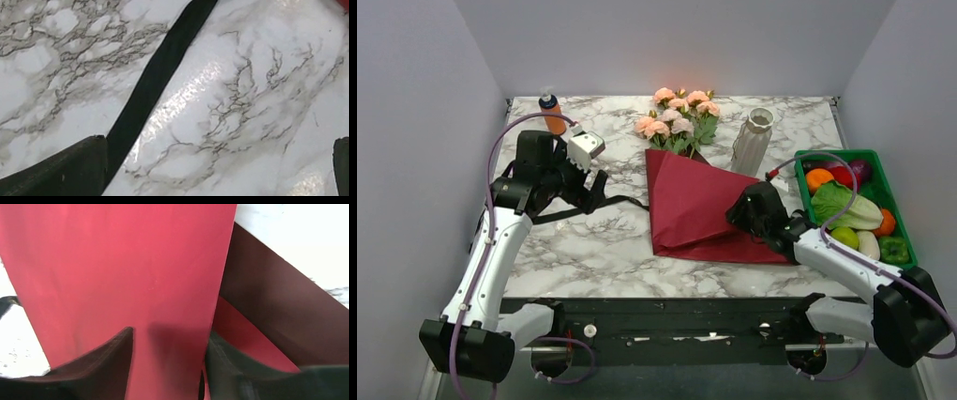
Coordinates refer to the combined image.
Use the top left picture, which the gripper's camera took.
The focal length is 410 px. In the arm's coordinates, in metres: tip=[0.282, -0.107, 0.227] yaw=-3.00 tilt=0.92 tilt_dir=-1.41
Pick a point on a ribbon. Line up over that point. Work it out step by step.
Ribbon: at (160, 63)
Going straight down, the gripper lands at: (232, 125)
Offset right in the image ~ -0.064 m
Offset up in the image ~ 0.056 m
Image right, in the arm's axes = (cos(yaw), sin(yaw)) = (cos(-3.00), sin(-3.00)) = (-0.990, -0.141)
Image up, in the arm's axes = (-sin(yaw), cos(yaw)) = (0.141, -0.990)
Move = offset right * image right + offset up * image up = -0.064 * (-0.990, -0.141) + 0.056 * (0.141, -0.990) = (0.071, -0.046) m
Goal = tip + move = (0.282, -0.107) + (0.071, -0.046) = (0.353, -0.153) m
Length of the move = sqrt(0.071**2 + (-0.046)**2) = 0.085 m
Lined up before moving (within 0.02 m)? 0.085 >= 0.02, so no
